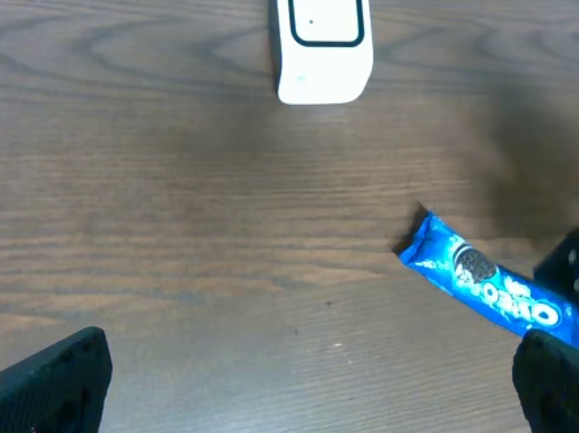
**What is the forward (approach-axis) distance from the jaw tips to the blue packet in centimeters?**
22.0 cm.

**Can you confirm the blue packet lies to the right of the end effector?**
Yes.

